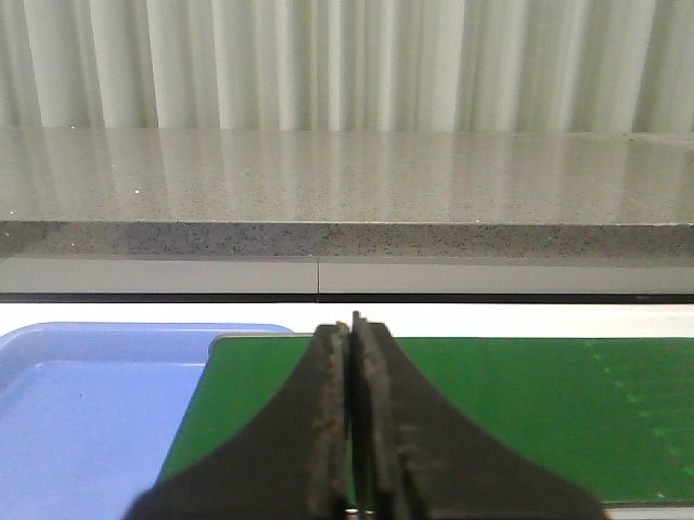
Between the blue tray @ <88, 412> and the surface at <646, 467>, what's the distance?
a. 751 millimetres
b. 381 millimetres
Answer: b.
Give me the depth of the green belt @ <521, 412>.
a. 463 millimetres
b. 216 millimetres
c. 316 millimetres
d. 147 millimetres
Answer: c.
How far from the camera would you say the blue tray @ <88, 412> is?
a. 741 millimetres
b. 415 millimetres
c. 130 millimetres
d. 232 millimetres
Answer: b.
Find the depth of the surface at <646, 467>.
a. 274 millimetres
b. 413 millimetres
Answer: a.
